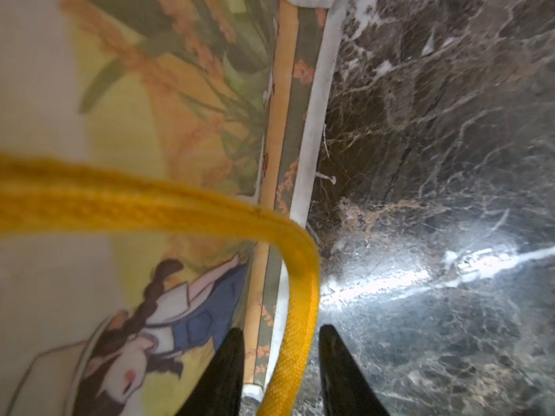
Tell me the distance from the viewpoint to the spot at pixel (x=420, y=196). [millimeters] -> 139
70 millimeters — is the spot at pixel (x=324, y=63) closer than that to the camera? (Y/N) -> N
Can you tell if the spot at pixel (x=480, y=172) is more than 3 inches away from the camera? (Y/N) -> Y
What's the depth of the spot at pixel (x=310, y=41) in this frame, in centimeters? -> 14.9
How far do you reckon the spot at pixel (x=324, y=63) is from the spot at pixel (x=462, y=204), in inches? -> 4.5
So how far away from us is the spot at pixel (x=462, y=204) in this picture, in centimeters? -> 13.0
